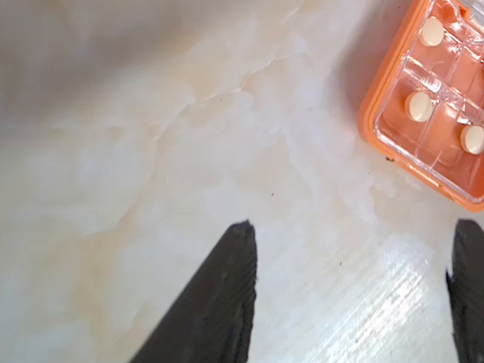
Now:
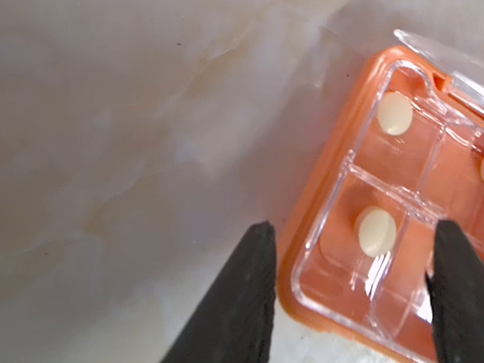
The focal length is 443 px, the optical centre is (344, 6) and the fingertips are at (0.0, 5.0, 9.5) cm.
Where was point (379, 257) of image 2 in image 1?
[421, 123]
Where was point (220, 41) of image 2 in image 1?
out of view
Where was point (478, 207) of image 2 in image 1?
out of view
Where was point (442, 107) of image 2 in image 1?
[463, 30]
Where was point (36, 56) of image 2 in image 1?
out of view
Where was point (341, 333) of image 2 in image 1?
[399, 162]
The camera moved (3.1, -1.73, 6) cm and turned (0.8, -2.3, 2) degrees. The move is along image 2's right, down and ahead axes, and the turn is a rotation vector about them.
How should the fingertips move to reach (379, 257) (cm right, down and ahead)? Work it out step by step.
Match in image 1: (421, 123)
Lens distortion: small
Corrected for the turn = (421, 123) rotated by (-0.8, 2.3, -2) degrees = (444, 128)
Disparity in y = 128 - 257 = -129 px
Pixels from centre = 128 - 6 = 122 px
Depth = (focal length * move down - pixels from centre * move ahead) / disparity = (443 * (-1.73) - 122 * 6) / (-129) = (-766.39 - 732) / (-129) = -1498.39 / (-129) = 11.6 cm
Right of the camera ~ 0.9 cm
Down from the camera ~ 6.2 cm
Offset = (right, down, depth) - fingertips = (0.9, 6.2, 11.6) - (0.0, 5.0, 9.5) = (0.9, 1.2, 2.1) cm
Between the fingers? no
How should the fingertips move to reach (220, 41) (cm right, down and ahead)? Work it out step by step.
Match in image 1: out of view, so can't triangulate
Estimated depth ~ 12.1 cm
Right of the camera = (x - centre x) * depth / focal length = (220 - 344) * 12.1 / 443 = -3.4 cm
Down from the camera = (y - centre y) * depth / focal length = (41 - 6) * 12.1 / 443 = 1.0 cm
Offset = (right, down, depth) - fingertips = (-3.4, 1.0, 12.1) - (0.0, 5.0, 9.5) = (-3.4, -4.0, 2.6) cm
Between the fingers? no
